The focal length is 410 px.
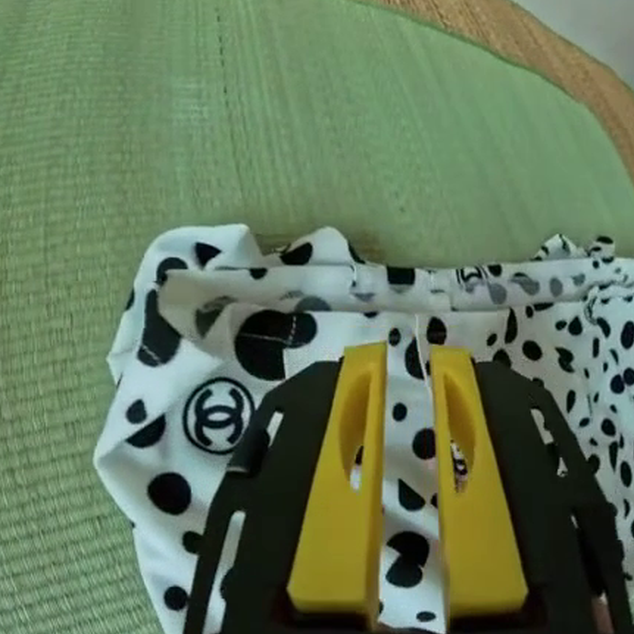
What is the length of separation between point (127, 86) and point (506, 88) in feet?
1.544

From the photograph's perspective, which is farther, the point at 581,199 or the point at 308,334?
the point at 581,199

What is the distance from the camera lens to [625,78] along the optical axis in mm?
955

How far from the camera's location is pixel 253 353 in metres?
0.208

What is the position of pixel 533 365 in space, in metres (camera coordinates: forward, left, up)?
(0.293, -0.169, -0.036)

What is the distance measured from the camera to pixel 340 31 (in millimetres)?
370

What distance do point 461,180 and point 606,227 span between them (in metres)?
0.299

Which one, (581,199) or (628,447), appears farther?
(581,199)

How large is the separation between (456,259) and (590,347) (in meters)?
0.164

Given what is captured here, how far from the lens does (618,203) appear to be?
0.541 meters

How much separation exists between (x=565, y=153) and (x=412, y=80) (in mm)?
278

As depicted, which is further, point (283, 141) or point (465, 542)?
point (283, 141)

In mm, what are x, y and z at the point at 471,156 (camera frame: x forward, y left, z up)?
(382, -148, 165)

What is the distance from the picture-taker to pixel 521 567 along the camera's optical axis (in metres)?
0.057

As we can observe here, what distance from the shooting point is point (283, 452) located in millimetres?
88

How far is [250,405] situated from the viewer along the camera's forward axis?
19.9 cm

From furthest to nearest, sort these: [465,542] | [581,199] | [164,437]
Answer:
[581,199] → [164,437] → [465,542]

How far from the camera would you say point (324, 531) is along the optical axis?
7.0 centimetres

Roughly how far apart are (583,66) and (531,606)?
1127 mm

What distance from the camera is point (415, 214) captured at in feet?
1.047

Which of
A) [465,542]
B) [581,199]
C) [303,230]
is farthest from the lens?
[581,199]

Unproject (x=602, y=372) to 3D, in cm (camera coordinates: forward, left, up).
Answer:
(33.8, -27.8, -5.0)

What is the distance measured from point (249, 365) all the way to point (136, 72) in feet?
0.754
